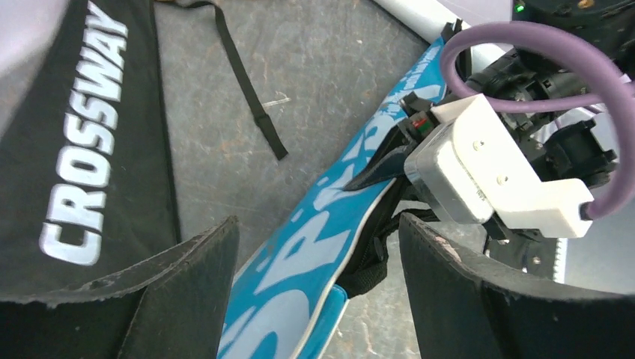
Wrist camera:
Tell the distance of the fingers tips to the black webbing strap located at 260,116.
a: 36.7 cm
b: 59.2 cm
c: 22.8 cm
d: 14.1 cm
a
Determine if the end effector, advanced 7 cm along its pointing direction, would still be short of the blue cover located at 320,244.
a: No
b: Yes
a
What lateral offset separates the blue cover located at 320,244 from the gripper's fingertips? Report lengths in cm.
Right 0.1 cm.
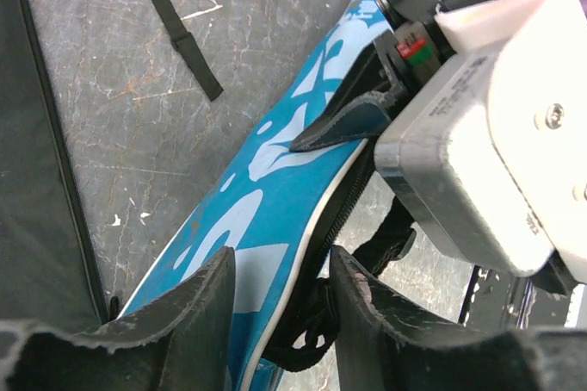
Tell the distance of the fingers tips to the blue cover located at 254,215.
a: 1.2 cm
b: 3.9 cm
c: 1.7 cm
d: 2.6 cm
b
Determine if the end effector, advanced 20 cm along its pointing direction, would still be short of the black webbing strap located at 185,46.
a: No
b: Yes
b
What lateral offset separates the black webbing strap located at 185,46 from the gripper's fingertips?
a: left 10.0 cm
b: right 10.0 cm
a
